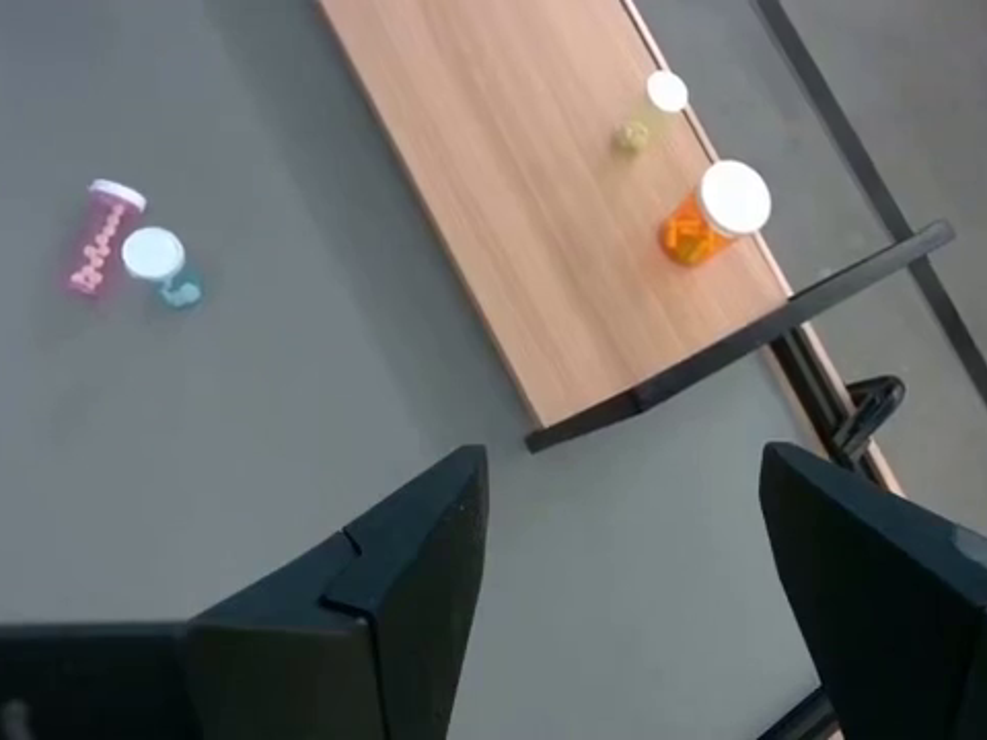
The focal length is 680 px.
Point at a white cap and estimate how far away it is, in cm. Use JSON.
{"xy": [735, 198], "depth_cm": 38.1}
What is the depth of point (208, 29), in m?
0.42
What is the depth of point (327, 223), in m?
0.42
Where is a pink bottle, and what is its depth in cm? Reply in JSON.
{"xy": [118, 204], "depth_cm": 37.7}
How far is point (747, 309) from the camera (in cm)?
44.2
